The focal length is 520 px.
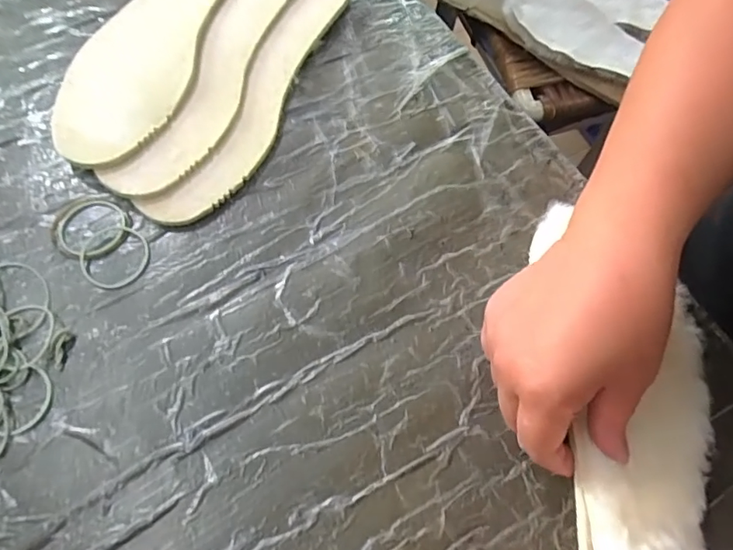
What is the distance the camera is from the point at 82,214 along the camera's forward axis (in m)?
0.341

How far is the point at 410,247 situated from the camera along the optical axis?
344 millimetres

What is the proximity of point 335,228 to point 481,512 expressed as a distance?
0.638 ft

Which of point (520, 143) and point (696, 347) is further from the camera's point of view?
point (520, 143)

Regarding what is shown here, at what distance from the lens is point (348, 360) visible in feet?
1.039

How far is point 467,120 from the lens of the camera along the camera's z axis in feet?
1.269

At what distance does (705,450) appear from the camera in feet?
0.924

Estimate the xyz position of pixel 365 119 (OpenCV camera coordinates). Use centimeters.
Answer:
(-0.1, -11.5, 38.4)

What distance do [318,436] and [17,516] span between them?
0.162 meters

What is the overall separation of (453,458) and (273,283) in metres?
0.152

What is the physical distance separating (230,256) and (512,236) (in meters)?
0.189

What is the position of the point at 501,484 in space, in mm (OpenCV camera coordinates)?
(76, 118, 292)

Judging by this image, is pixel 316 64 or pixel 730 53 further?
pixel 316 64

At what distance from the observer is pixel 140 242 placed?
336 mm

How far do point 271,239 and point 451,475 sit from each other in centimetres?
18.4

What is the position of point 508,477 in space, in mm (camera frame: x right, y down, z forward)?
(80, 115, 294)

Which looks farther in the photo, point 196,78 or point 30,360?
point 196,78

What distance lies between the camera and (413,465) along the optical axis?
11.62 inches

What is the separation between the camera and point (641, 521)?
0.847 feet

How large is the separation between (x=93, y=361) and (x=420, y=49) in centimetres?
32.8

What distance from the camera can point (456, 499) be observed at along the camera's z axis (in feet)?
0.944

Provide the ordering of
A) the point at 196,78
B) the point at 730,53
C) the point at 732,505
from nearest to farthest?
the point at 730,53 < the point at 732,505 < the point at 196,78

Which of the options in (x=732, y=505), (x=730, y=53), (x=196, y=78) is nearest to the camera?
(x=730, y=53)
